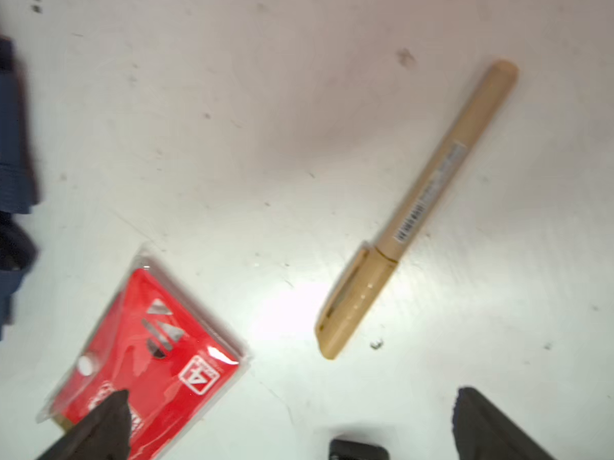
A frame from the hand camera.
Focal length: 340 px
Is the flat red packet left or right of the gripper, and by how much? 9.0 centimetres to the left.
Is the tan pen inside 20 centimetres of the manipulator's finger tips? Yep.
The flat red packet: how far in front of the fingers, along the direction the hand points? Approx. 8.1 centimetres.
